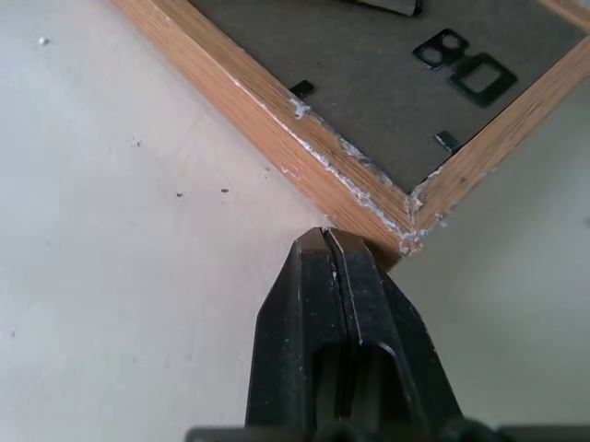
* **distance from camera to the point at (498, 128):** 10.5cm.
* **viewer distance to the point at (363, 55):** 11.5cm.
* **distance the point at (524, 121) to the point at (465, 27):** 4.2cm.
